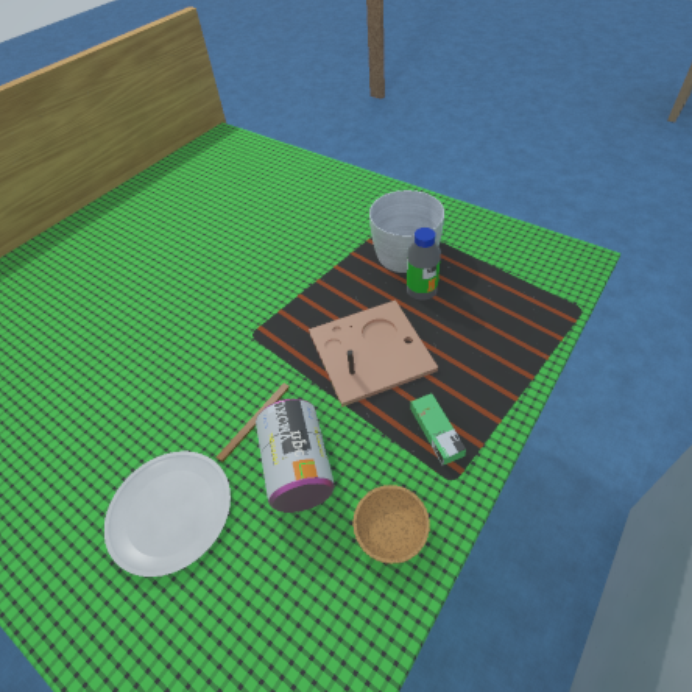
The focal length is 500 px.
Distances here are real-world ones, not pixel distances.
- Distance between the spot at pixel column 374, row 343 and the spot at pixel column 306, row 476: 25.3 cm
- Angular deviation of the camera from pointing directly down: 39 deg
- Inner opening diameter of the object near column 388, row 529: 7.5 cm
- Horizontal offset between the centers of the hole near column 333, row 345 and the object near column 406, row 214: 23.5 cm
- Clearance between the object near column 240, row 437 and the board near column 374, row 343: 5.6 cm
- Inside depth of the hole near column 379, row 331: 0.6 cm
